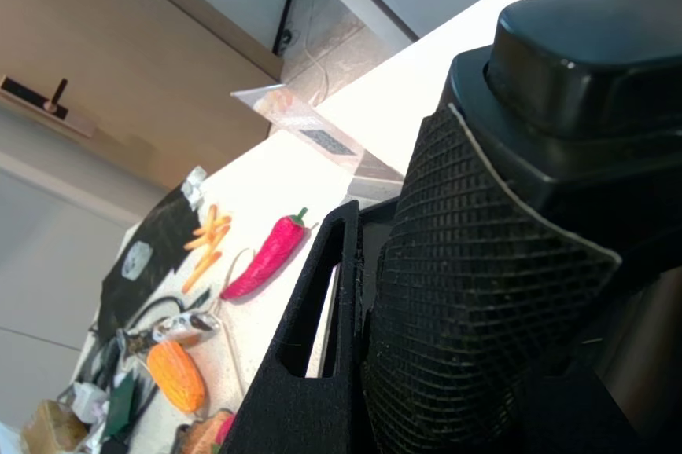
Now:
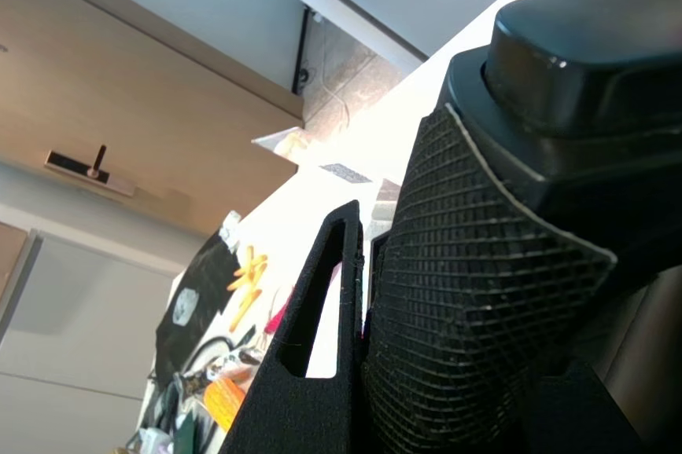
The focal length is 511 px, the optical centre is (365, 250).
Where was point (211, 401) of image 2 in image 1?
[154, 363]
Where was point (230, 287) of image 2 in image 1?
[188, 246]
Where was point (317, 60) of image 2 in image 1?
[302, 22]
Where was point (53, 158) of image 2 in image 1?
[7, 84]
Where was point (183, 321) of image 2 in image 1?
[133, 276]
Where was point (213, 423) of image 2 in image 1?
[154, 386]
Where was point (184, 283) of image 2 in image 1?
[138, 235]
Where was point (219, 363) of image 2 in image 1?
[167, 324]
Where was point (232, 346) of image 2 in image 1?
[183, 308]
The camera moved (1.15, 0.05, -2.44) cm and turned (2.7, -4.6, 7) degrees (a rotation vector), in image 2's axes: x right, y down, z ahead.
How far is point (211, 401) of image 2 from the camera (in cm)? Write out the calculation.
Same point in image 1: (154, 363)
Lens distortion: small
Without the rotation = (154, 363) rotated by (-2.7, 4.6, -7) degrees = (215, 407)
Disparity in y = 407 - 401 = 6 px, too small to triangulate
Depth by eye ≈ 65.6 cm
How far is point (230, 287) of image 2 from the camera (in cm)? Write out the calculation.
Same point in image 1: (188, 246)
Lens distortion: small
Without the rotation = (188, 246) rotated by (-2.7, 4.6, -7) degrees = (235, 289)
Disparity in x = 235 - 230 = 5 px, too small to triangulate
Depth by eye ≈ 84.1 cm
